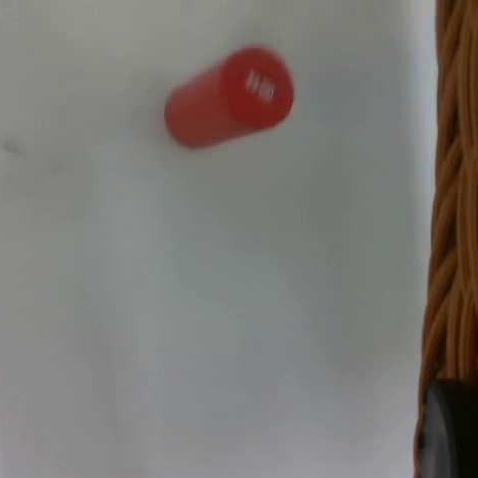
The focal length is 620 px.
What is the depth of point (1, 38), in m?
0.232
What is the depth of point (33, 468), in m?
0.233
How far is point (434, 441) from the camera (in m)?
0.115
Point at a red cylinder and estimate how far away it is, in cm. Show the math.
Pixel: (243, 96)
Opposite edges: (218, 65), (239, 135)
Span in the image = √((239 - 218)² + (135 - 65)²) = 73 px
Actual span ≈ 2.6 cm
Depth = focal length × actual span / span in the image = 620 × 2.6 / 73 = 22.1 cm
